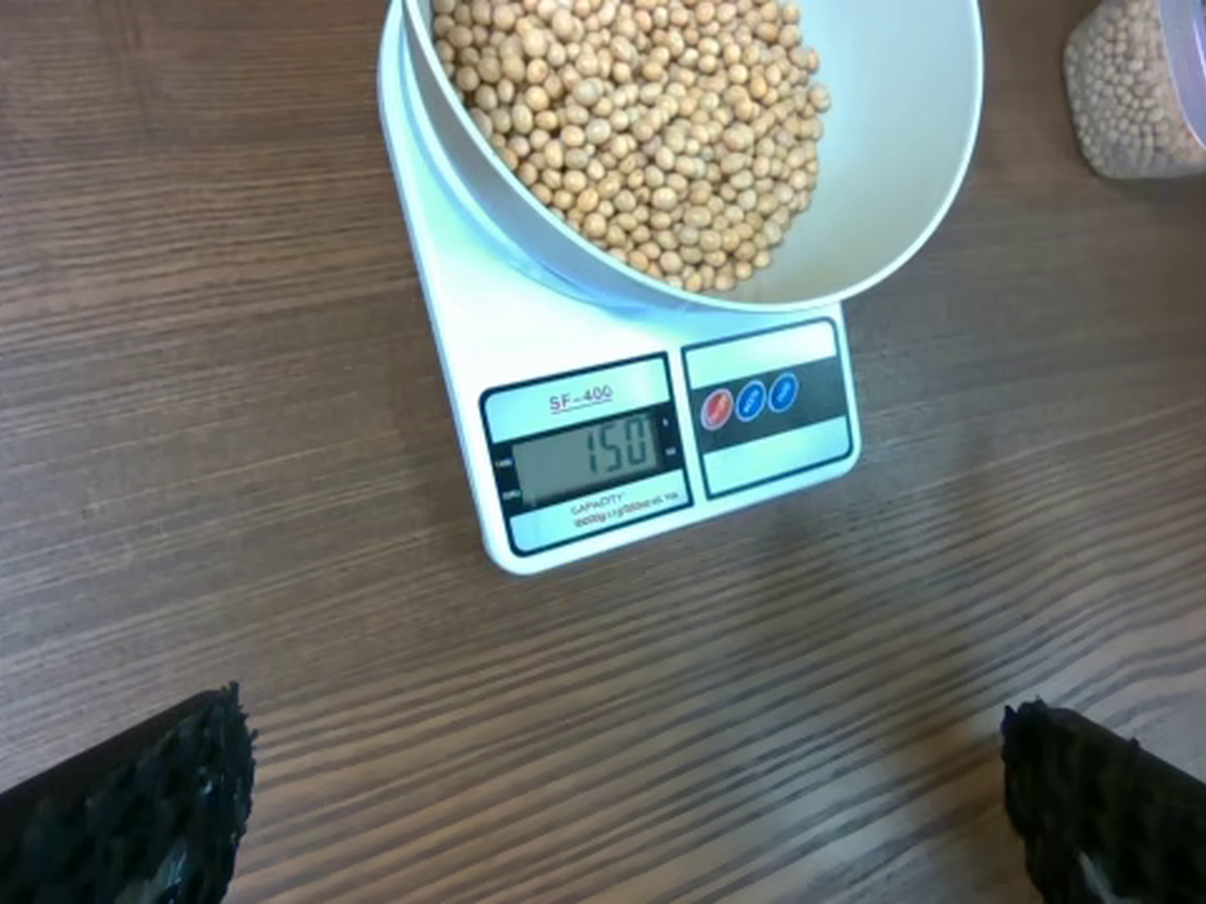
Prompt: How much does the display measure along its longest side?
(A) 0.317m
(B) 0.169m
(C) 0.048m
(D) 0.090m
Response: C

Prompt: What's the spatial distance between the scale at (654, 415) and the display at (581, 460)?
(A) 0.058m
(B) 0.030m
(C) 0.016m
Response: B

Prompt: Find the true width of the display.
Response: 0.020m

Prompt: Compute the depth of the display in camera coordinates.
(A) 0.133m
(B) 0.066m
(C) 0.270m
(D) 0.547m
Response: C

